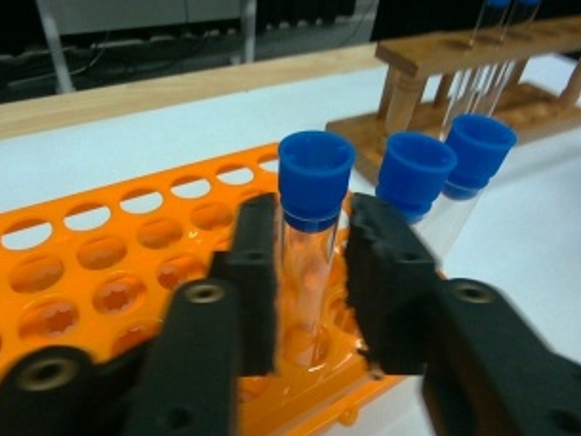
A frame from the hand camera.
Depth check: which is nearer the camera, point <298, 39> or the orange plastic rack @ <61, 273>? the orange plastic rack @ <61, 273>
Tell me the distance from the camera to point <153, 240>. Report lengths in cm. about 16.2 cm
How far does the camera sit from point <132, 8> (cm)? about 147.6 cm
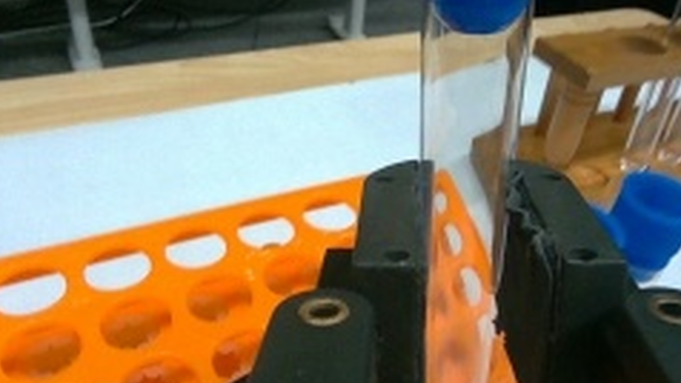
Depth check: which is nearer the camera, point <124, 215> or the orange rack @ <84, 324>? the orange rack @ <84, 324>
Tell me the distance from the camera to point <387, 361>. Report lengths in cm. about 8.3 cm
How far does the camera sit from point <98, 138> (cm)? about 32.3 cm
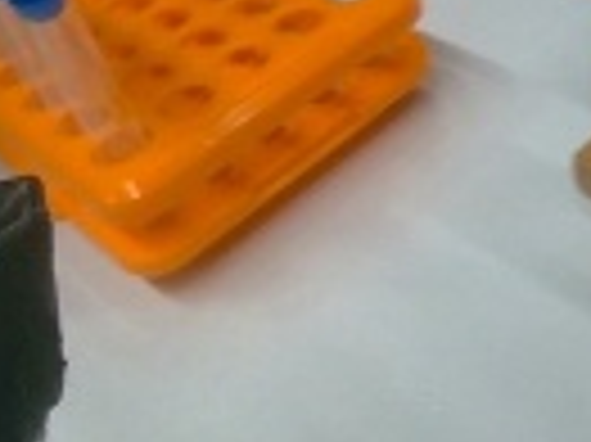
Tell me the distance from the camera to the desk @ <448, 367>. Report lengths in cm. about 25.9 cm
How far does the camera sit from point <417, 196> (cm)? about 30.8 cm
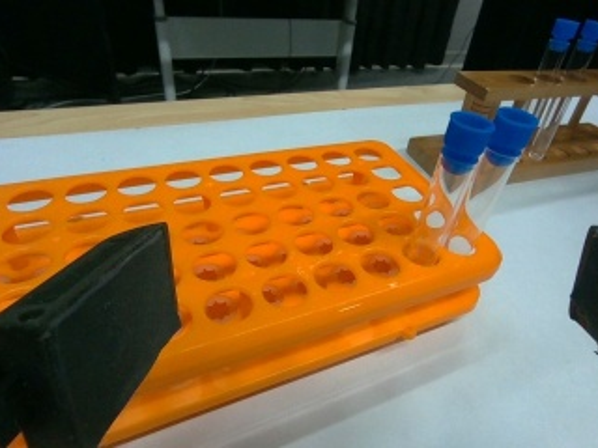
Tell me the distance from the camera to point <184, 51>. Report lengths in cm. about 160.4 cm
How far does the camera sit from point <541, 19> (cm)? about 115.6 cm
